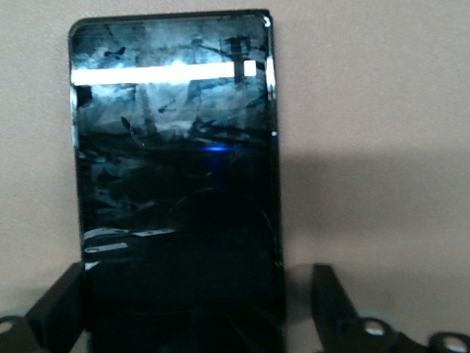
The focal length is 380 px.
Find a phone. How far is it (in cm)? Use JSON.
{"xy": [174, 110], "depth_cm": 13.1}
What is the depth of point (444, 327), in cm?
14.9
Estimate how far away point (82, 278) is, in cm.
13.8
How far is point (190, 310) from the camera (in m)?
0.133
